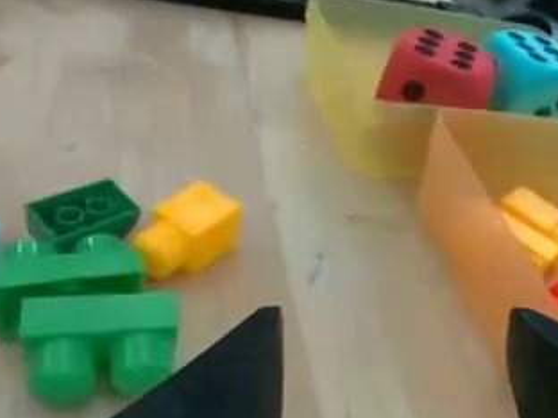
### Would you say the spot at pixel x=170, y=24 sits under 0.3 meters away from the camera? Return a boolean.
False

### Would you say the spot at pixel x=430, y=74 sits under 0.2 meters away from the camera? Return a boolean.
False

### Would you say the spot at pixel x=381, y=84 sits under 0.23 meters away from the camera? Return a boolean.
False

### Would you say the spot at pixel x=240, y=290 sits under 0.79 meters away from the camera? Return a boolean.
True

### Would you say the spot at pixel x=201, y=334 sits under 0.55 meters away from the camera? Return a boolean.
True

